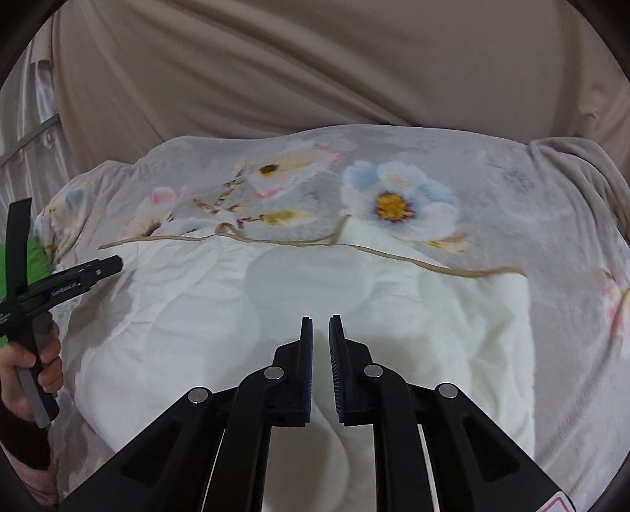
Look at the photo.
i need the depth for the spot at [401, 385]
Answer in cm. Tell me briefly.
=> Looks like 6.7 centimetres.
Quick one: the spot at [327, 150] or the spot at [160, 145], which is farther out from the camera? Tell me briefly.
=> Probably the spot at [160, 145].
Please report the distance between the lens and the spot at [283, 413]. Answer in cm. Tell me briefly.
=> About 6.3 centimetres from the camera.
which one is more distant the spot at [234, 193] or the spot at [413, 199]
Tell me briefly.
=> The spot at [234, 193] is farther.
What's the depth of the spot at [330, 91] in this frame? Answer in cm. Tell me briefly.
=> Its depth is about 37.9 centimetres.
